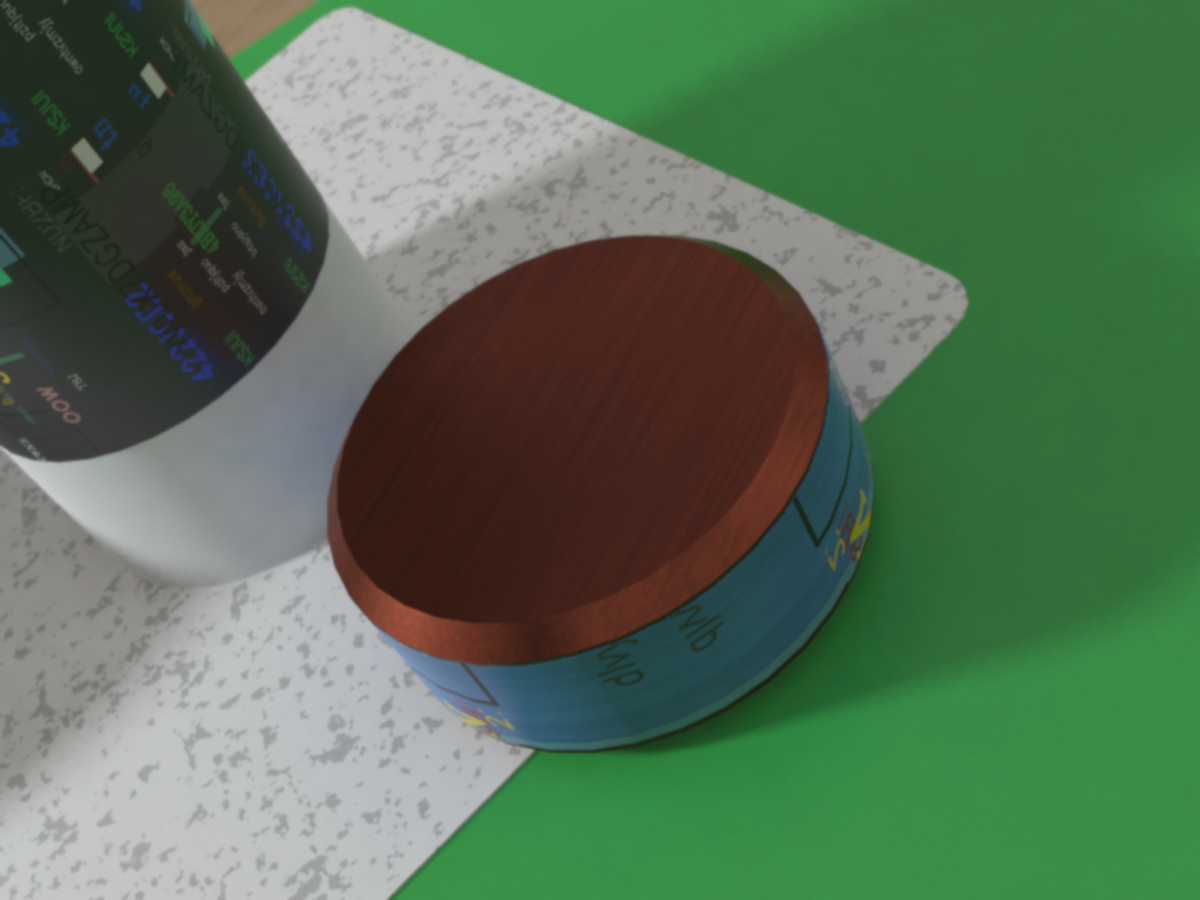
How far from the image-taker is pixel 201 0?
6.525 ft

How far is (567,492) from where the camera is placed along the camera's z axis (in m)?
0.25

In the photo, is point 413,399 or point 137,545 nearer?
point 413,399

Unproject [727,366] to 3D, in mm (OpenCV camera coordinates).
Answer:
(19, -13, 250)

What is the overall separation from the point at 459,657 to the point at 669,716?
3.3 centimetres

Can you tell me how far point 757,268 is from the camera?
263mm

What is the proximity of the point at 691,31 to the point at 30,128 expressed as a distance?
17.1 cm

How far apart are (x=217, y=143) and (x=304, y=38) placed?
0.571 ft

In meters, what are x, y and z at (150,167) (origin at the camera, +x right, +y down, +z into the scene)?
(-0.071, -0.044, 0.260)

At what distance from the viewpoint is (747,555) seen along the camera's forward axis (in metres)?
0.23

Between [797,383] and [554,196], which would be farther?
[554,196]

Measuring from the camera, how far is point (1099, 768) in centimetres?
22.6

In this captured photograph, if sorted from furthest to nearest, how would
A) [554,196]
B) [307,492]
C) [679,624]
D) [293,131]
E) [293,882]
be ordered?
[293,131]
[554,196]
[307,492]
[293,882]
[679,624]

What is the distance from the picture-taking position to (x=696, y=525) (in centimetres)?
23.3

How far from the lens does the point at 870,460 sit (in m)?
0.27

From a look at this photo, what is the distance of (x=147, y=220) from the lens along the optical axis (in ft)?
0.86

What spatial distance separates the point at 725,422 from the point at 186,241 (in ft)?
0.31
